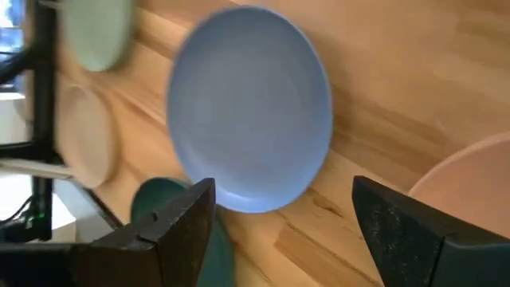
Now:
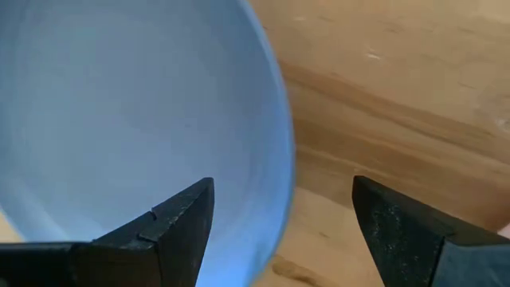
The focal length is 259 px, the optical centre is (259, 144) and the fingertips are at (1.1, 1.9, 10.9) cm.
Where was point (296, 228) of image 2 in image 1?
[330, 176]
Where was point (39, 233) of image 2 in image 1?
[184, 160]
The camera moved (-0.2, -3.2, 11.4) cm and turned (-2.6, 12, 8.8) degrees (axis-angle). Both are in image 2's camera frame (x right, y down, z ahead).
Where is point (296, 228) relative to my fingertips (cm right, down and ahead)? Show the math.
Match in image 1: (330, 176)
Lens distortion: small
With the camera's turn undone = (330, 176) rotated by (2.6, -12, -8.8) degrees = (277, 156)
Shift in y = 156 − 228 = -72 px
Pixels from centre = 156 − 144 = 12 px
Depth = (focal length × move down − pixels from centre × move ahead) / shift = (259 × (-3.2) − 12 × 11.4) / (-72) = (-828.8 − 136.8) / (-72) = -965.6 / (-72) = 13.4 cm
Right of the camera = (x − centre x) × depth / focal length = (296 − 259) × 13.4 / 259 = 1.9 cm
Down from the camera = (y − centre y) × depth / focal length = (228 − 144) × 13.4 / 259 = 4.3 cm
Offset = (right, down, depth) − fingertips = (1.9, 4.3, 13.4) − (1.1, 1.9, 10.9) = (0.8, 2.4, 2.5) cm
Between the fingers? no
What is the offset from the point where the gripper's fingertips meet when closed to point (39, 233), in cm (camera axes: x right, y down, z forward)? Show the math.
Match in image 1: (184, 160)
Lens distortion: small
With the camera's turn undone = (184, 160) rotated by (2.6, -12, -8.8) degrees = (124, 166)
Shift in x = 124 − 39 = 85 px
Pixels from centre = 124 − 259 = -135 px
Depth = (focal length × move right − pixels from centre × move ahead) / shift = (259 × (-0.2) − (-135) × 11.4) / 85 = (-51.8 − (-1539)) / 85 = 1487.2 / 85 = 17.5 cm
Right of the camera ≈ -15.1 cm
Down from the camera ≈ 6.1 cm
Offset = (right, down, depth) − fingertips = (-15.1, 6.1, 17.5) − (1.1, 1.9, 10.9) = (-16.2, 4.2, 6.6) cm
Between the fingers? no
